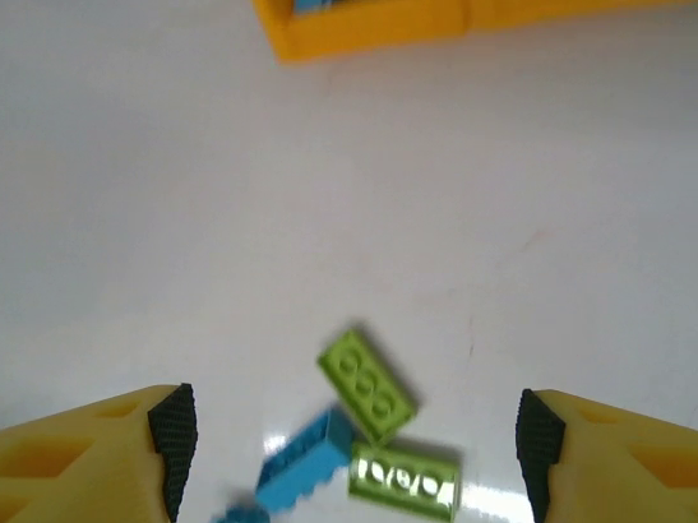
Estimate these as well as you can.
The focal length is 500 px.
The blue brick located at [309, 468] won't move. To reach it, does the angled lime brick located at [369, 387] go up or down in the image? down
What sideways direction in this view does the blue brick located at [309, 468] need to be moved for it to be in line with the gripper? right
